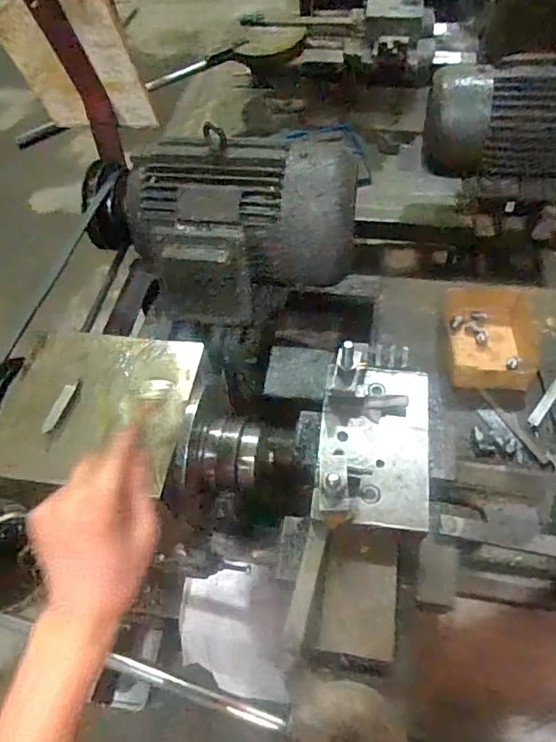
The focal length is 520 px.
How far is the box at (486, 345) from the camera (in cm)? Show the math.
Edges: (491, 287), (491, 390)
Real size ≈ 15.8 cm
Apparent size = 390 - 287 = 103 px
Depth = focal length * real size / apparent size = 520 * 15.8 / 103 = 79.8 cm
